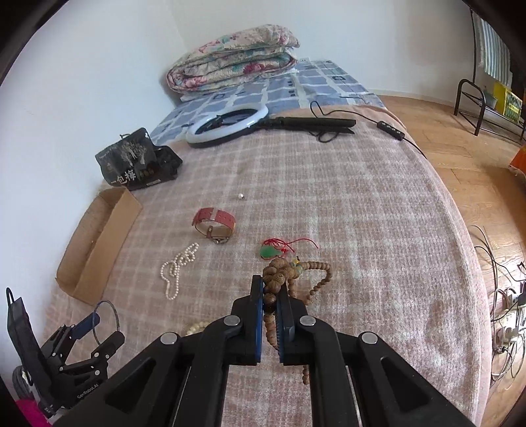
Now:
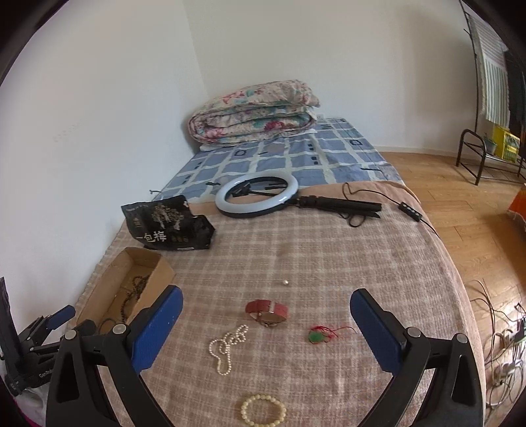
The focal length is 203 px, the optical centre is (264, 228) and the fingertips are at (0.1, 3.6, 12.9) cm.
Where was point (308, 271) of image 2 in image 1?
[266, 184]
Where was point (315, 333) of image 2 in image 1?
[267, 247]
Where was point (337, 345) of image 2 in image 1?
[293, 261]
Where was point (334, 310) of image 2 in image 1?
[292, 222]
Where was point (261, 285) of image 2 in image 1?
[216, 202]
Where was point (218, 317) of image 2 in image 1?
[172, 239]
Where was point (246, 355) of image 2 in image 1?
[193, 276]
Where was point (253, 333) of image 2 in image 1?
[203, 252]
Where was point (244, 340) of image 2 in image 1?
[193, 259]
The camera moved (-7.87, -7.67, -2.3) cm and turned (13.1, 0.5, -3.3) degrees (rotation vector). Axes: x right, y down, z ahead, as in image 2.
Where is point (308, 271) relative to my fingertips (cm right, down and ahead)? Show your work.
Same point in image 1: (266, 184)
Lens distortion: small
Corrected for the turn = (266, 184) rotated by (-13.1, -0.5, 3.3) degrees = (265, 231)
Parallax in x = 265 - 308 = -43 px
Pixels from centre = 265 - 264 = 1 px
Depth = (focal length * move right - pixels from centre * move ahead) / parallax = (203 * (-7.87) - 1 * (-2.3)) / (-43) = (-1597.61 - (-2.3)) / (-43) = -1595.31 / (-43) = 37.1 cm
Right of the camera: about 8.2 cm
Down from the camera: about 8.2 cm
Offset = (right, down, depth) - fingertips = (8.2, 8.2, 37.1) - (0.1, 3.6, 12.9) = (8.1, 4.6, 24.2) cm
Is that point where the fingertips would close? no
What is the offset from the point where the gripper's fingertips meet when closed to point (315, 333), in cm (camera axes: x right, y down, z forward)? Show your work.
Same point in image 1: (267, 247)
Lens distortion: too large to triangulate
Estimated depth: about 27.2 cm
Right of the camera: about 7.7 cm
Down from the camera: about 16.1 cm
Offset = (right, down, depth) - fingertips = (7.7, 16.1, 27.2) - (0.1, 3.6, 12.9) = (7.6, 12.5, 14.3) cm
Is that point where the fingertips would close? no
